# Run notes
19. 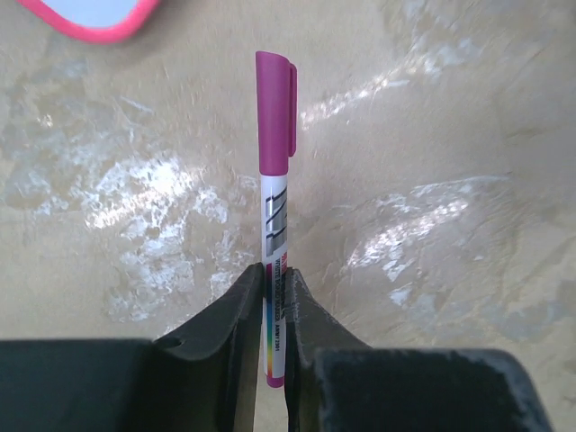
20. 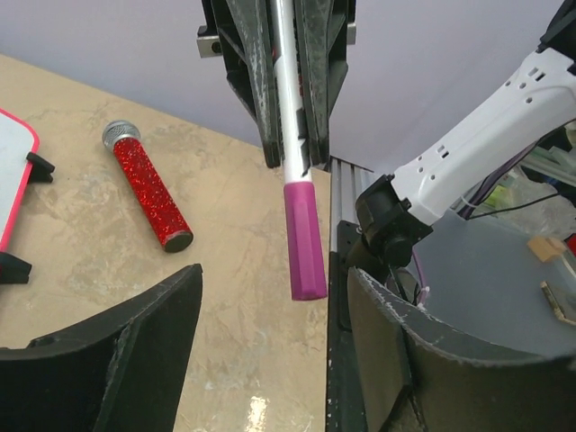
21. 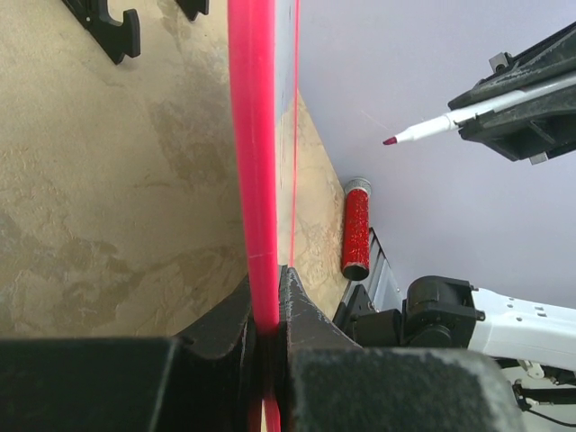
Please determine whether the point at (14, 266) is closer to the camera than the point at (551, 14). yes
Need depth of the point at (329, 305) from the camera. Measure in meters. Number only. 0.449
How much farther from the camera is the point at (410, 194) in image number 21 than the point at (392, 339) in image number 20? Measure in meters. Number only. 0.575
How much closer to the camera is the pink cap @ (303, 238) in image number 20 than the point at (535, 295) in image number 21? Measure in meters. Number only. 0.555
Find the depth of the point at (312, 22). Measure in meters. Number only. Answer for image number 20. 0.119
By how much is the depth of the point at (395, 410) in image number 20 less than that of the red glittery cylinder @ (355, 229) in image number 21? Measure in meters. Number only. 0.481
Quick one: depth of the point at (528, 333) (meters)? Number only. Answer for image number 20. 0.550
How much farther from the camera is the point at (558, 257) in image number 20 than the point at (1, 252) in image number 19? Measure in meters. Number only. 0.533
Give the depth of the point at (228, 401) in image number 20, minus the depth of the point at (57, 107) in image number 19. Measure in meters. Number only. 0.149
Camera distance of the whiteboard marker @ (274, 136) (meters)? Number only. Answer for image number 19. 0.123
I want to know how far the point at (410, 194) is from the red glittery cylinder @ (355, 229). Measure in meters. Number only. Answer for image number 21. 0.166
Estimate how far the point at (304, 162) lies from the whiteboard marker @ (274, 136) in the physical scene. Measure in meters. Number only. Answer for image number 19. 0.062
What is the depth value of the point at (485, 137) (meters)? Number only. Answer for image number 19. 0.178
